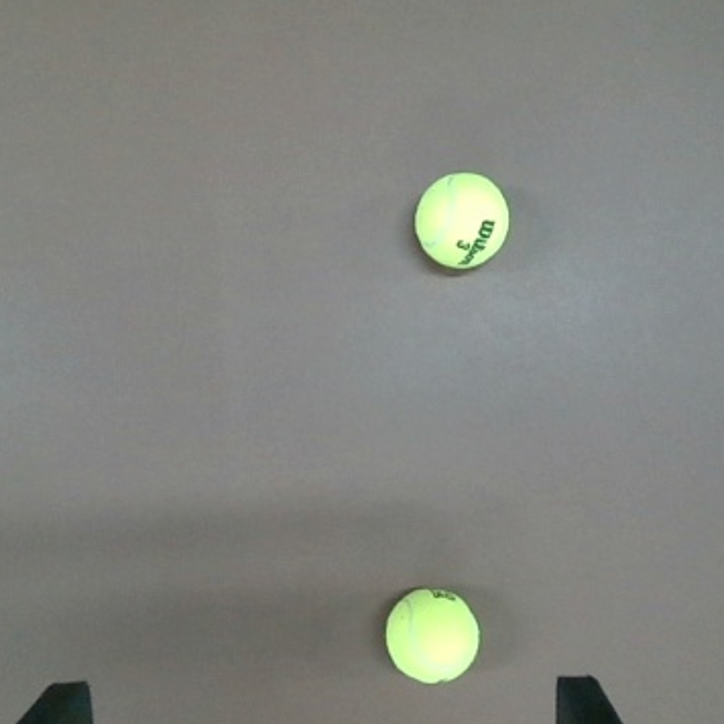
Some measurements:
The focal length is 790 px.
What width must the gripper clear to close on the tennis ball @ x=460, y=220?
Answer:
Approx. 2.6 inches
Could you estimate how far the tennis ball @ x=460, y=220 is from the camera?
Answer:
Approx. 21.8 inches
